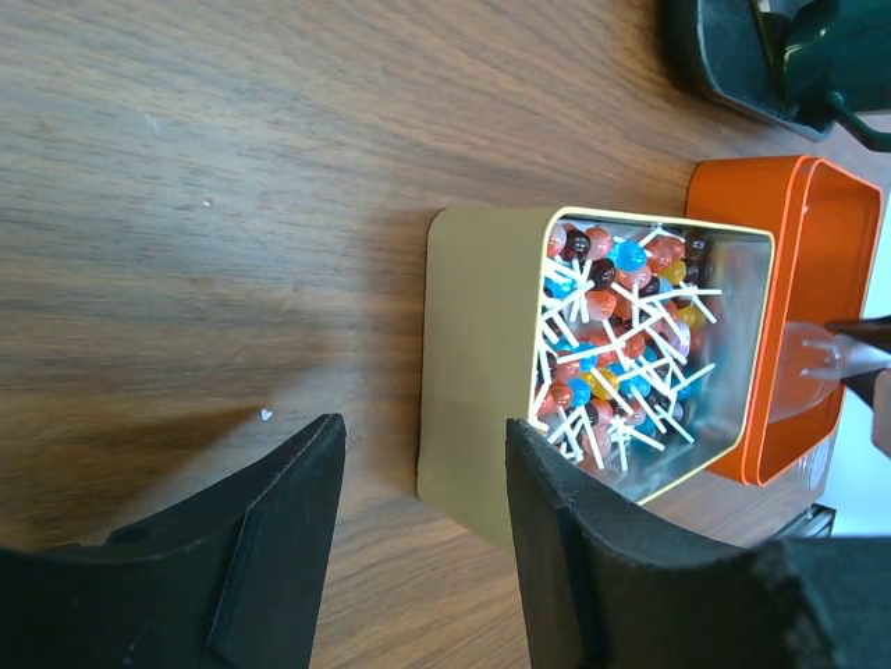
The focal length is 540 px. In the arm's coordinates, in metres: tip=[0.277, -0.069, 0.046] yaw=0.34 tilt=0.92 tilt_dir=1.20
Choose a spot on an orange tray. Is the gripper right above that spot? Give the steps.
Orange tray: pixel (817, 289)
Where the gripper would land: (350, 396)
Offset right in the image ≈ 0.420 m
Offset up in the image ≈ 0.009 m
Image right, in the arm's axes = (cos(yaw), sin(yaw)) = (cos(0.34), sin(0.34)) = (0.943, 0.333)
Image up, in the arm's axes = (-sin(yaw), cos(yaw)) = (-0.333, 0.943)
Move = offset right × image right + offset up × image up = 0.420 × (0.943, 0.333) + 0.009 × (-0.333, 0.943) = (0.393, 0.148) m
New position = tip + move = (0.277, -0.069) + (0.393, 0.148) = (0.670, 0.079) m
Length of the move = √(0.393² + 0.148²) = 0.420 m
Lined up (within 0.02 m)? 0.420 ≥ 0.02, so no
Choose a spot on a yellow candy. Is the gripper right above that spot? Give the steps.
Yellow candy: pixel (675, 271)
Where the gripper would land: (350, 396)
Offset right in the image ≈ 0.166 m
Offset up in the image ≈ 0.035 m
Image right, in the arm's axes = (cos(yaw), sin(yaw)) = (cos(0.34), sin(0.34)) = (0.943, 0.333)
Image up, in the arm's axes = (-sin(yaw), cos(yaw)) = (-0.333, 0.943)
Move = offset right × image right + offset up × image up = 0.166 × (0.943, 0.333) + 0.035 × (-0.333, 0.943) = (0.145, 0.088) m
New position = tip + move = (0.277, -0.069) + (0.145, 0.088) = (0.422, 0.019) m
Length of the move = √(0.145² + 0.088²) = 0.170 m
Lined up (within 0.02 m)? 0.170 ≥ 0.02, so no
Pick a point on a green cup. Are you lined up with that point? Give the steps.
Green cup: pixel (837, 59)
Where the gripper would land: (350, 396)
Offset right in the image ≈ 0.331 m
Offset up in the image ≈ 0.160 m
Image right, in the arm's axes = (cos(yaw), sin(yaw)) = (cos(0.34), sin(0.34)) = (0.943, 0.333)
Image up, in the arm's axes = (-sin(yaw), cos(yaw)) = (-0.333, 0.943)
Move = offset right × image right + offset up × image up = 0.331 × (0.943, 0.333) + 0.160 × (-0.333, 0.943) = (0.259, 0.261) m
New position = tip + move = (0.277, -0.069) + (0.259, 0.261) = (0.536, 0.192) m
Length of the move = √(0.259² + 0.261²) = 0.368 m
Lined up (within 0.02 m)? 0.368 ≥ 0.02, so no
